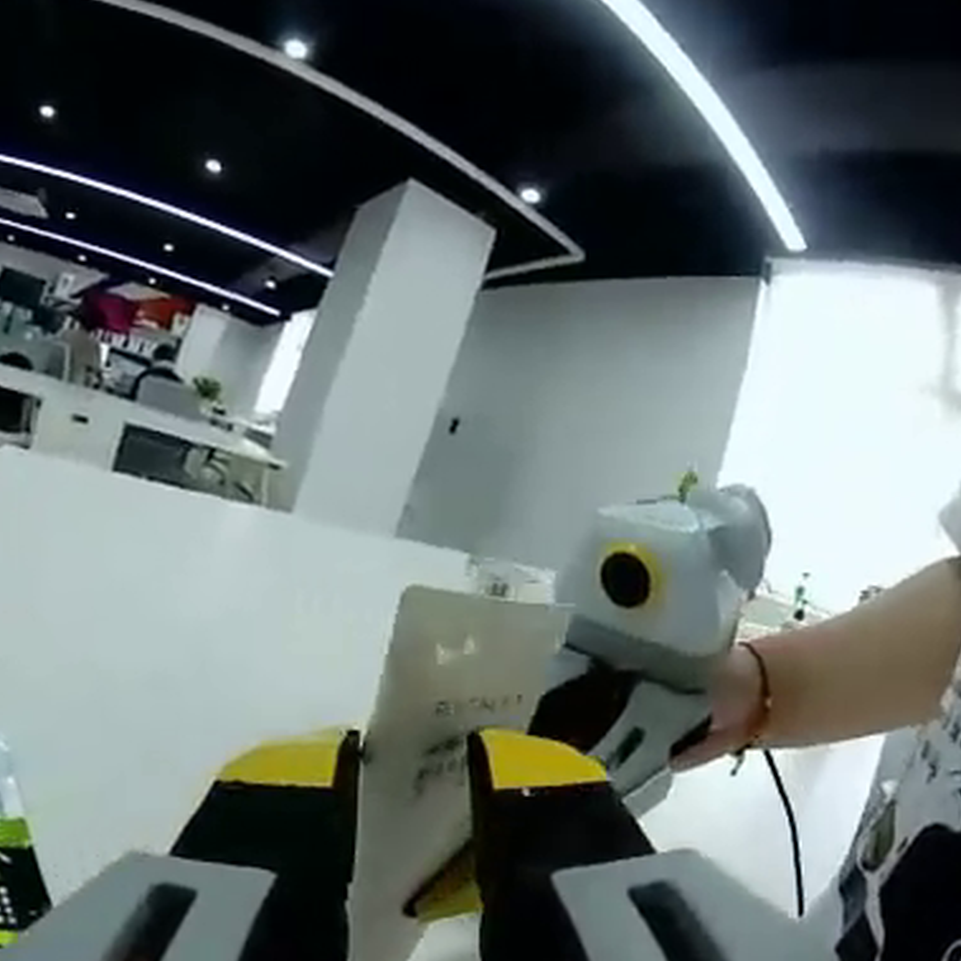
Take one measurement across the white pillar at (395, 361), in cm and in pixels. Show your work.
Physical size ≈ 83.6 cm
Opposite edges: (313, 332), (447, 379)
Size in the image = √((447 - 313)² + (379 - 332)²) = 142 px
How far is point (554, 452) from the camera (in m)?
3.011
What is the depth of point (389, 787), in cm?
11.1
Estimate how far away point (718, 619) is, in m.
0.167
